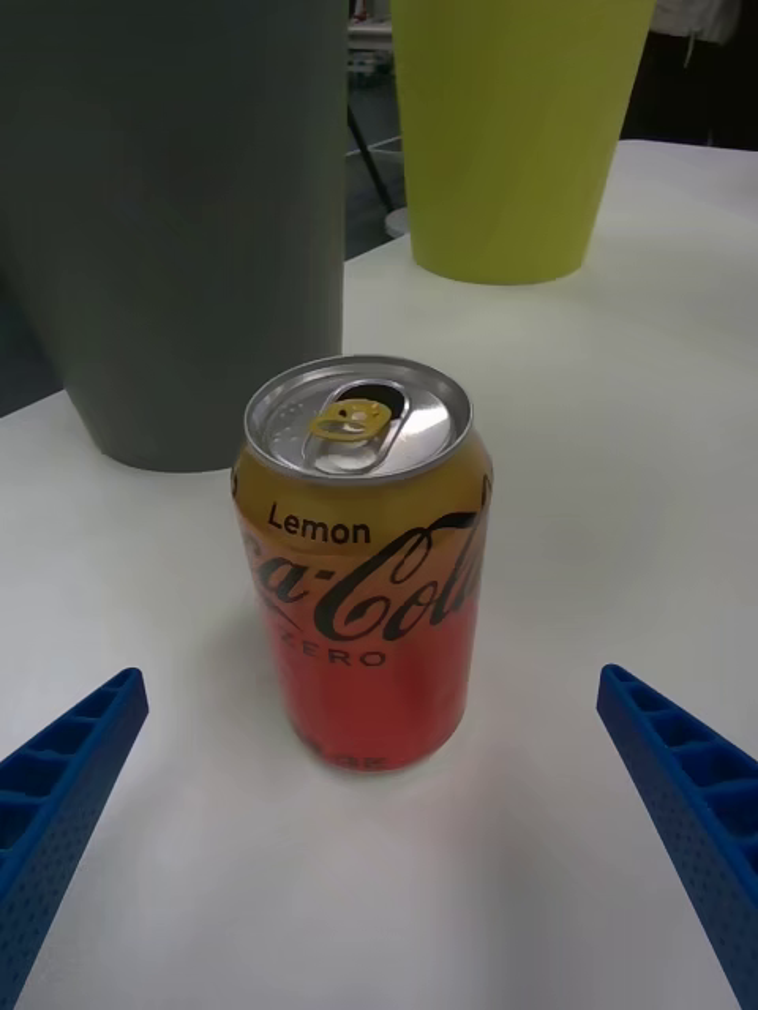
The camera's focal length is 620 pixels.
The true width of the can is 6.1 centimeters.
